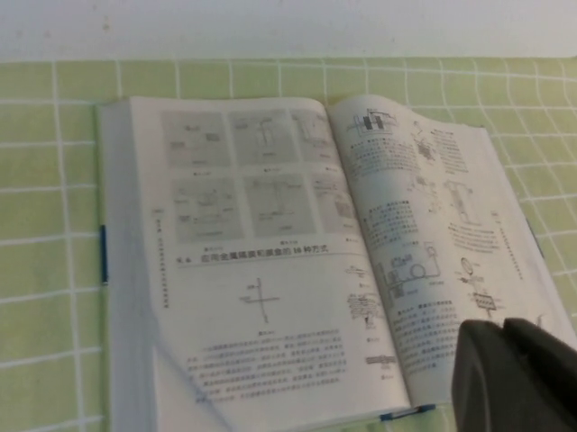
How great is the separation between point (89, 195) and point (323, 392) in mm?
225

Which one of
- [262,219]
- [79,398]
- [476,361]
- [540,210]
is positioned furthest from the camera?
[540,210]

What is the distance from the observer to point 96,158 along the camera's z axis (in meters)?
0.434

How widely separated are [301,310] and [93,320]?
140mm

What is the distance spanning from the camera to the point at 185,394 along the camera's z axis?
333 mm

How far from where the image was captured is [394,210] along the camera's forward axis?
17.66 inches

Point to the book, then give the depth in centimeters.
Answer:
[297, 253], 41.1 centimeters

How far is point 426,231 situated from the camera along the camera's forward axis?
0.448 m

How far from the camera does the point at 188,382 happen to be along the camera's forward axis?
0.337m

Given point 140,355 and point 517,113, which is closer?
point 140,355

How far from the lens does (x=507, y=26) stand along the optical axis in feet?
2.043

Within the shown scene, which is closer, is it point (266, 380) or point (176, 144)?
point (266, 380)

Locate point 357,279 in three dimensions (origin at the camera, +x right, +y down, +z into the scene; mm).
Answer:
(55, 42, 412)

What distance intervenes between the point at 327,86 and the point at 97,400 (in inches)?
14.41

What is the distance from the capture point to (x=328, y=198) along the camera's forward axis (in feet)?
1.474

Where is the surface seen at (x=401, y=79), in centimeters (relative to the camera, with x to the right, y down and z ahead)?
(12.6, -15.7, 59.2)

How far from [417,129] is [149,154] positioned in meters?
0.269

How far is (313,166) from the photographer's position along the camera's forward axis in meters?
0.465
